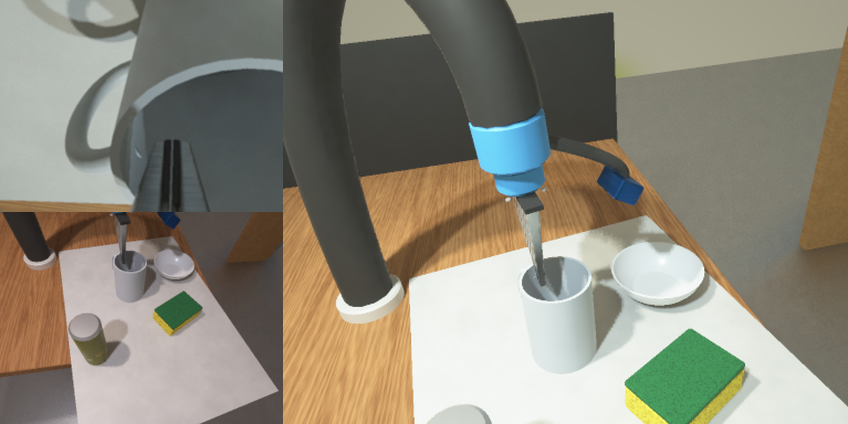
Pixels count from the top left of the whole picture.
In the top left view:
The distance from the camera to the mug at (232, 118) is 6.9 in.
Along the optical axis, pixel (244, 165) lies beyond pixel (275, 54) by 2.7 in.
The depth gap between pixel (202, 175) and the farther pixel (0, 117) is 4.2 in.
